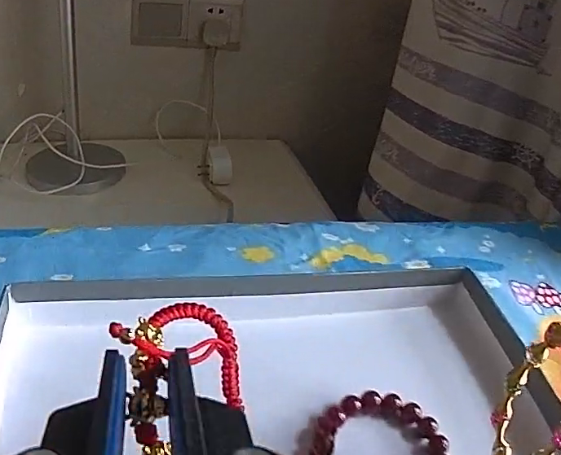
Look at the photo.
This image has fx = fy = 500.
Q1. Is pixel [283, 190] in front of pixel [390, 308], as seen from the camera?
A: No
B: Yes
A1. A: No

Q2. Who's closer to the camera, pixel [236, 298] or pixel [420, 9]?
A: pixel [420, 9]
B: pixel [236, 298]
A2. B: pixel [236, 298]

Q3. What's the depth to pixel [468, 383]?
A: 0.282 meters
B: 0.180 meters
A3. A: 0.282 meters

